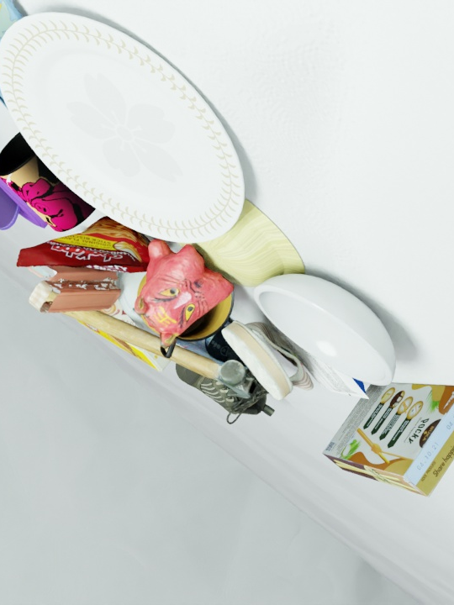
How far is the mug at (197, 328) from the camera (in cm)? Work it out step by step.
Edges: (138, 298), (233, 298)
Real size across the view ~ 11.3 cm
Size in pixels = 233 - 138 = 95 px
Focal length ~ 770 px
Depth = focal length * real size / size in pixels = 770 * 11.3 / 95 = 91.6 cm
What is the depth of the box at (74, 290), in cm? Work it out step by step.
Edges: (33, 290), (120, 289)
Real size across the view ~ 10.8 cm
Size in pixels = sqrt((120 - 33)**2 + (290 - 289)**2) = 87 px
Depth = focal length * real size / size in pixels = 770 * 10.8 / 87 = 95.6 cm
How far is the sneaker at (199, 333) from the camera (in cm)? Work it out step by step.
Edges: (118, 281), (233, 308)
Real size across the view ~ 16.3 cm
Size in pixels = sqrt((233 - 118)**2 + (308 - 281)**2) = 118 px
Depth = focal length * real size / size in pixels = 770 * 16.3 / 118 = 106.4 cm
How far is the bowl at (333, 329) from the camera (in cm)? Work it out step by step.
Edges: (258, 285), (392, 380)
Real size across the view ~ 15.2 cm
Size in pixels = sqrt((392 - 258)**2 + (380 - 285)**2) = 164 px
Depth = focal length * real size / size in pixels = 770 * 15.2 / 164 = 71.4 cm
